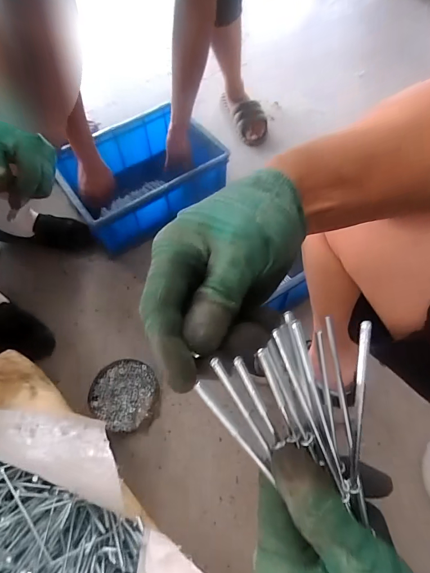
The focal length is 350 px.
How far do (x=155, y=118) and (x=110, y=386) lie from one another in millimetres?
758

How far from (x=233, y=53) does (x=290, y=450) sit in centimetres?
120.0

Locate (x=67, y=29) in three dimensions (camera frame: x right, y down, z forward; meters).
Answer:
(-0.549, -0.958, 1.288)

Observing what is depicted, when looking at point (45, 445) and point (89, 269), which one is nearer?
point (45, 445)

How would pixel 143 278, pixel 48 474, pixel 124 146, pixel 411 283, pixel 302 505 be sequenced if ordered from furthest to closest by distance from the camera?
pixel 124 146 > pixel 143 278 > pixel 48 474 > pixel 411 283 > pixel 302 505

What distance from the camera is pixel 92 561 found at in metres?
0.493

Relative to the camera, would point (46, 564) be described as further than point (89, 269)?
No

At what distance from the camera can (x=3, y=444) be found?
532 mm

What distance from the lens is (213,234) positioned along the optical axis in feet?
0.663

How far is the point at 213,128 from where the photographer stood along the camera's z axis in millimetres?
1545

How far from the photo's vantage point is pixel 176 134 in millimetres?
910

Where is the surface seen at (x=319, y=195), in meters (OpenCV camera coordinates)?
(0.077, -0.067, 0.253)

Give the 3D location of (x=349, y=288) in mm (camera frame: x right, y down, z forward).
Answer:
(174, 3, 448)

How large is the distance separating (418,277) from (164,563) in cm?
49.8

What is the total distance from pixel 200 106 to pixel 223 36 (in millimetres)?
491

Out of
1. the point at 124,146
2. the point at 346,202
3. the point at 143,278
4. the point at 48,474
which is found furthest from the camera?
the point at 124,146

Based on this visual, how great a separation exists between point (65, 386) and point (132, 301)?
0.792 feet

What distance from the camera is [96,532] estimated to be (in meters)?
0.512

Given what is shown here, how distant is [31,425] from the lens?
57.7 centimetres

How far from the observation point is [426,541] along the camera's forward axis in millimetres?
619

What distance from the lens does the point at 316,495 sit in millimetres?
170

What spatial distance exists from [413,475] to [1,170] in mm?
862
